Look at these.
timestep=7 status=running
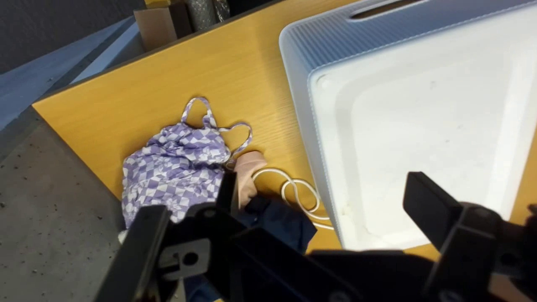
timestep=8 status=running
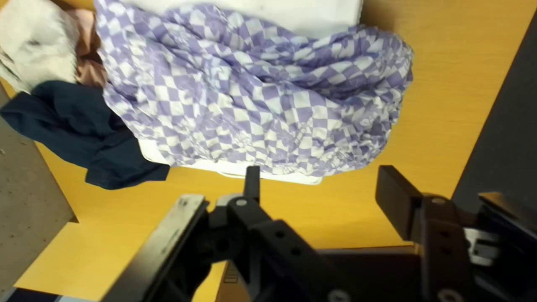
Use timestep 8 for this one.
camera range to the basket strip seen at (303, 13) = 30.9 centimetres
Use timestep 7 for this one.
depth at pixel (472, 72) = 34.4 centimetres
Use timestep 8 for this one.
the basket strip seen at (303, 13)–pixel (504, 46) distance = 32.2 centimetres
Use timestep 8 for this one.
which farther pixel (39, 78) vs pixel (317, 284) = Pixel (39, 78)
